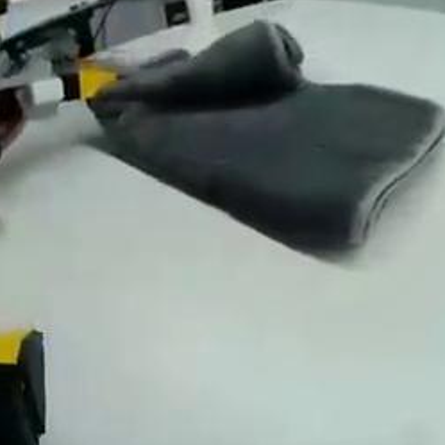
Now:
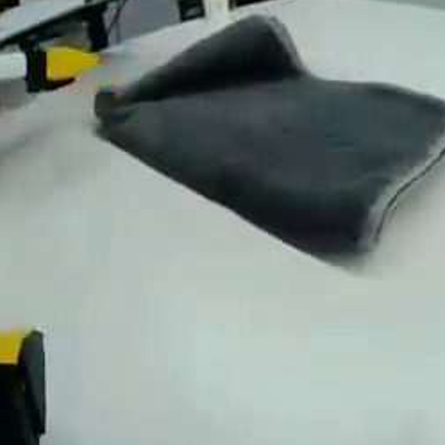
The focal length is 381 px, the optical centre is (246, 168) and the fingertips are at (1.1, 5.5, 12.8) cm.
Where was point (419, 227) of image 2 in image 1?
[407, 224]
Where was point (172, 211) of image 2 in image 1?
[166, 215]
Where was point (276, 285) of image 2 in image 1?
[267, 282]
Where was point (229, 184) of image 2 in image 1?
[218, 184]
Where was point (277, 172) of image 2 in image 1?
[269, 173]
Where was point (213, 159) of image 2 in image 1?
[204, 162]
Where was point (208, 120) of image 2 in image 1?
[201, 124]
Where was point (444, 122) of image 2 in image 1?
[429, 121]
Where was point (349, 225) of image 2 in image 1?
[338, 221]
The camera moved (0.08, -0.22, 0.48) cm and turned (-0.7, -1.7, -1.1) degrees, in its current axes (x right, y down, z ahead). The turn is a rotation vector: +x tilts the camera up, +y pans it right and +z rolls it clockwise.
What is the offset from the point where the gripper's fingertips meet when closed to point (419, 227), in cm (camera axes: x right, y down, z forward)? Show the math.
In image 1: (407, 224)
Lens distortion: too large to triangulate
Depth ≈ 23.2 cm
Right of the camera ≈ 11.4 cm
Down from the camera ≈ 3.9 cm
Offset = (right, down, depth) − fingertips = (11.4, 3.9, 23.2) − (1.1, 5.5, 12.8) = (10.3, -1.6, 10.4) cm
Is that point where the fingertips would close? no
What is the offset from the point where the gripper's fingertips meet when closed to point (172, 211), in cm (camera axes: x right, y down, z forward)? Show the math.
In image 1: (166, 215)
Lens distortion: small
Without the rotation = (166, 215) rotated by (0.7, 1.7, 1.1) degrees = (177, 209)
Disparity in x = 177 − 172 = 5 px, too small to triangulate
Depth ≈ 27.0 cm
Right of the camera = (x − centre x) × depth / focal length = (172 − 246) × 27.0 / 381 = -5.2 cm
Down from the camera = (y − centre y) × depth / focal length = (211 − 168) × 27.0 / 381 = 3.0 cm
Offset = (right, down, depth) − fingertips = (-5.2, 3.0, 27.0) − (1.1, 5.5, 12.8) = (-6.3, -2.5, 14.2) cm
Is that point where the fingertips would close? no
